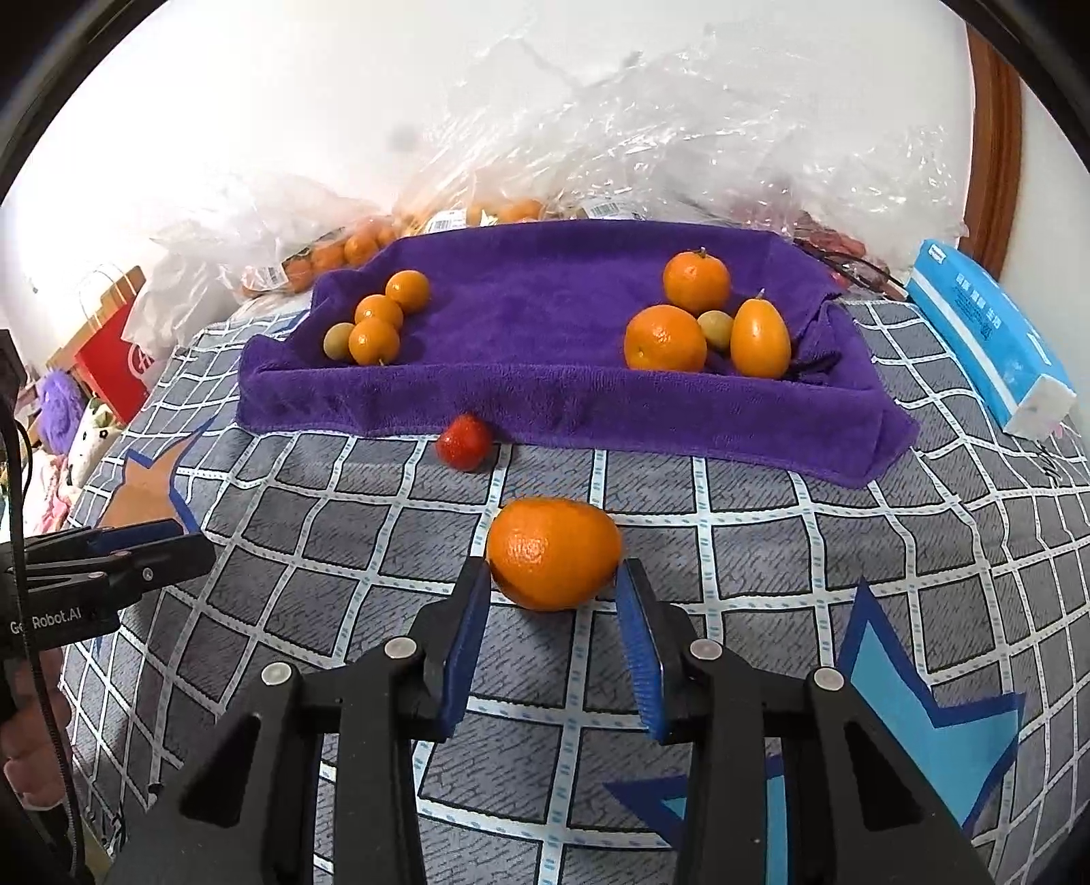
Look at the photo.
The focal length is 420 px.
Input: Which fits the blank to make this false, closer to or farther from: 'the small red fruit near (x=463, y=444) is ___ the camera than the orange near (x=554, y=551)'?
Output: Closer to
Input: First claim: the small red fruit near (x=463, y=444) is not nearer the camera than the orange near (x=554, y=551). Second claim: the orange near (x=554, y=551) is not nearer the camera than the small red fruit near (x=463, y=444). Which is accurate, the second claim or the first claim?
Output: The first claim
